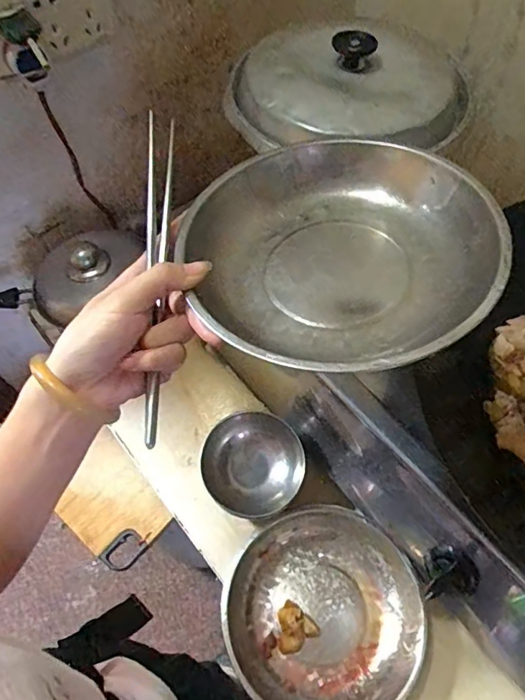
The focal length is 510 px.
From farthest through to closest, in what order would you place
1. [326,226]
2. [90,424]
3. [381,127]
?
[381,127] → [326,226] → [90,424]

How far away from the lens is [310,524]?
1.875 feet

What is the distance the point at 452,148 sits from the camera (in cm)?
81.2

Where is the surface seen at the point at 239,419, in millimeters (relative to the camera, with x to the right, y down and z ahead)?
(-26, 78, 571)

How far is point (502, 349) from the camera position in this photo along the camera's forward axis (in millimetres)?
502

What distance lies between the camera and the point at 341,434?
643mm

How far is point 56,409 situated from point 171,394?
365 mm

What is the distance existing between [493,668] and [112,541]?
0.458m

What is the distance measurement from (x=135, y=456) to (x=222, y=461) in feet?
0.508

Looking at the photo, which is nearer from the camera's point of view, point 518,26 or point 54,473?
point 54,473

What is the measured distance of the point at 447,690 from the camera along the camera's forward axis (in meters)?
0.503

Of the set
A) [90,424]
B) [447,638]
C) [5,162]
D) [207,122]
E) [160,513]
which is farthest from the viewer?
[207,122]

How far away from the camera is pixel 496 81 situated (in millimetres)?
708

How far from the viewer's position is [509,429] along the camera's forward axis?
463 mm

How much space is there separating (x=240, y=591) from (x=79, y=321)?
1.263 ft

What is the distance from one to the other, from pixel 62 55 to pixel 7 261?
0.260 meters

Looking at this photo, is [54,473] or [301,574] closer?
[54,473]

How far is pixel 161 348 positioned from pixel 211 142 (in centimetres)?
61.1

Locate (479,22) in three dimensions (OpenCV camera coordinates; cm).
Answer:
(29.7, -44.9, 69.2)

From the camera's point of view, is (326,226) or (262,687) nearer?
(326,226)

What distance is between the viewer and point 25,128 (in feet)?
1.925

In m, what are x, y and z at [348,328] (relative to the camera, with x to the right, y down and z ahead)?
(0.055, -0.014, 0.322)

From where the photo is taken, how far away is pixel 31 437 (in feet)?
1.017
